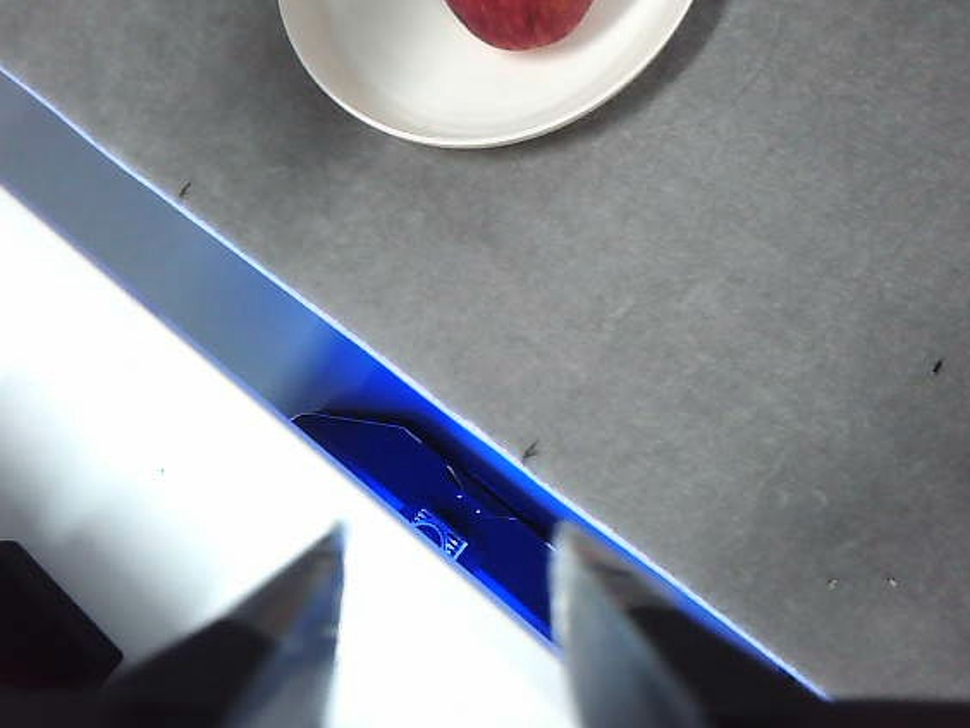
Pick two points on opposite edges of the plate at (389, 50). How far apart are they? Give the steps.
Real span ≈ 15.6 cm
Opposite edges: (305, 67), (644, 67)
Apparent span = 644 - 305 = 339 px
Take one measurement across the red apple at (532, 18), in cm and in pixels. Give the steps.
Real span ≈ 5.3 cm
Opposite edges: (460, 18), (582, 18)
Apparent span = 582 - 460 = 122 px
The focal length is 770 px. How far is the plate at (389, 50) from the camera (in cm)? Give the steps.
Depth = focal length * real span / apparent span = 770 * 15.6 / 339 = 35.4 cm
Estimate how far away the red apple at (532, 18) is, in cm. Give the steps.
Depth = focal length * real span / apparent span = 770 * 5.3 / 122 = 33.5 cm
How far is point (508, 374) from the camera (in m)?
0.34
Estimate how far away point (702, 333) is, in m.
0.33
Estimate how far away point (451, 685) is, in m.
0.35
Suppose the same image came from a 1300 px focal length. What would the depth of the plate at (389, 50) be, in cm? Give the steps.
Depth = focal length * real span / apparent span = 1300 * 15.6 / 339 = 59.8 cm
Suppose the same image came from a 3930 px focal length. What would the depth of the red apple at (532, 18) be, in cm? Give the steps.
Depth = focal length * real span / apparent span = 3930 * 5.3 / 122 = 170.7 cm
